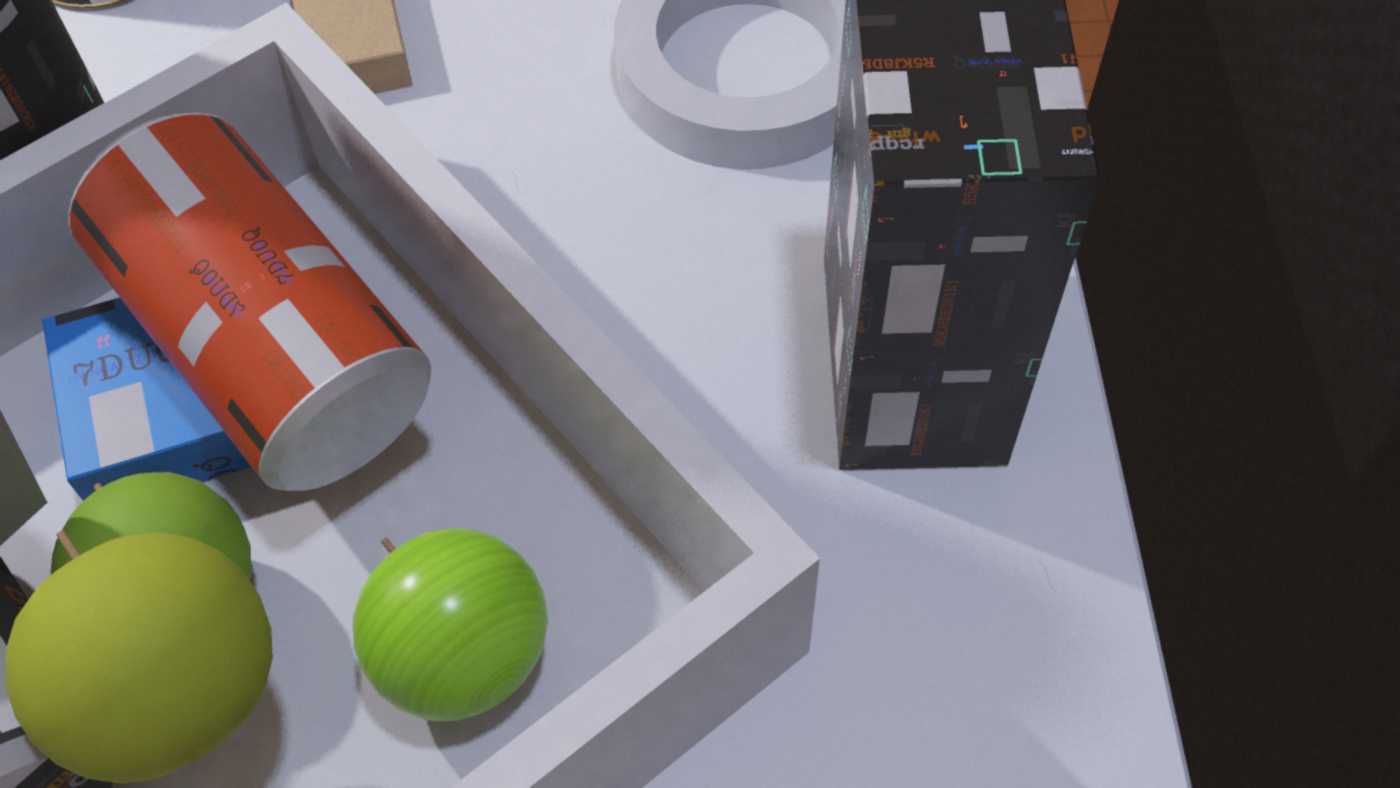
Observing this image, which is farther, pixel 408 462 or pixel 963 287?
pixel 408 462

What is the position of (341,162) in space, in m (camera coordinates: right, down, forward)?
(-0.139, -0.090, 0.591)

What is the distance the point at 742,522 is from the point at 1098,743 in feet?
0.476

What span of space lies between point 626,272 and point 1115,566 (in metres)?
0.215

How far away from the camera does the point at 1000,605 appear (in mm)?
524

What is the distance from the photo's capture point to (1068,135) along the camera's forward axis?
0.419 metres

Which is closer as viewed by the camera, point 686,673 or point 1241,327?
point 686,673

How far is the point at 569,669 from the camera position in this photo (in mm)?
512

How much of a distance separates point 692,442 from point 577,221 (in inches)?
6.68

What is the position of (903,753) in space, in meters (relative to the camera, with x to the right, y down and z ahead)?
(0.066, 0.117, 0.498)

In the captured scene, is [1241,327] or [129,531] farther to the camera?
[1241,327]

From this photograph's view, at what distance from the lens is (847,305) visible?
1.646 feet

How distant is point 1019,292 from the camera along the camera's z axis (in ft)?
1.501

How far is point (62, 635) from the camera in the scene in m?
0.401

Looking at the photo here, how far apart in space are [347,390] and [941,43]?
0.207 meters

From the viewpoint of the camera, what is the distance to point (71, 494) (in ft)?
1.806

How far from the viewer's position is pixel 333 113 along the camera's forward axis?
557mm
